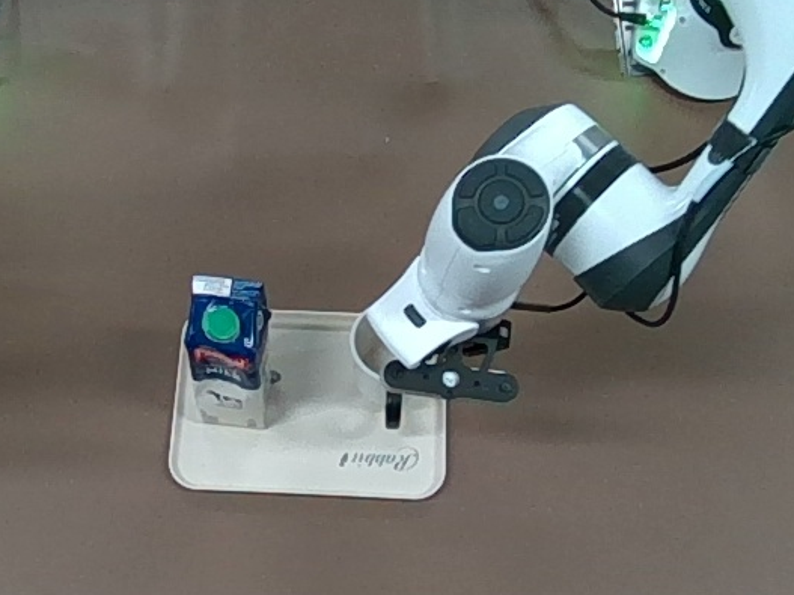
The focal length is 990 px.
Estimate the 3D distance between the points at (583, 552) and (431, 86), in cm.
61.8
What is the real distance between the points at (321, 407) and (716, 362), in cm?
45.7
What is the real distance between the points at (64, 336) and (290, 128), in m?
0.39
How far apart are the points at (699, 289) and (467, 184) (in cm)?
59.0
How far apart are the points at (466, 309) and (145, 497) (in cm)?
46.6
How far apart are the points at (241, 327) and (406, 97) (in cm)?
50.4
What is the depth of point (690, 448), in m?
1.10
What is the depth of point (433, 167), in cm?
123.7
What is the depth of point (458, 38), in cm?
130.7
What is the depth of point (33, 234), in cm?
121.7
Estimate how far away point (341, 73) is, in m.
1.28
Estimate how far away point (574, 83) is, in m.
1.28
